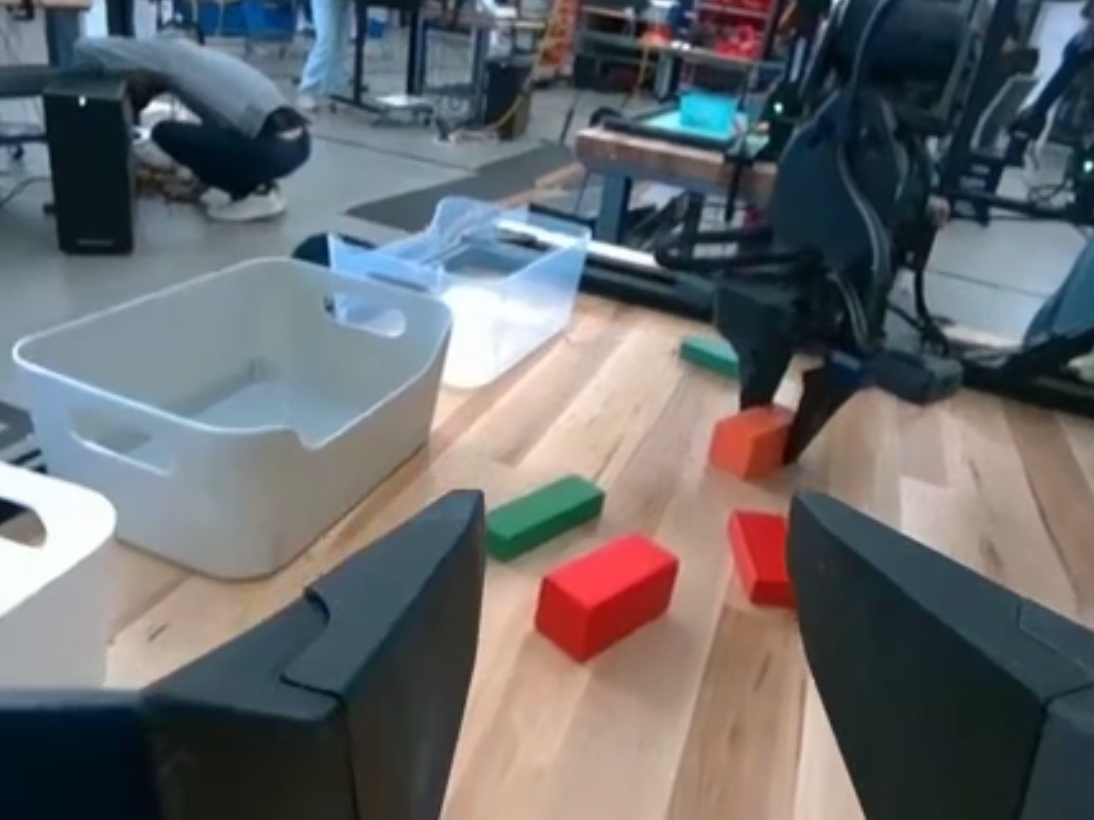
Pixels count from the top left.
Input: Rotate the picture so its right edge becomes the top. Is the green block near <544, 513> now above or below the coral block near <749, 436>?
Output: below
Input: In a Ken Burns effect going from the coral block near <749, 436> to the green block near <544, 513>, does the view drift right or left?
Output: left
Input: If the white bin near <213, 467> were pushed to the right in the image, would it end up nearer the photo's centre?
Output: yes
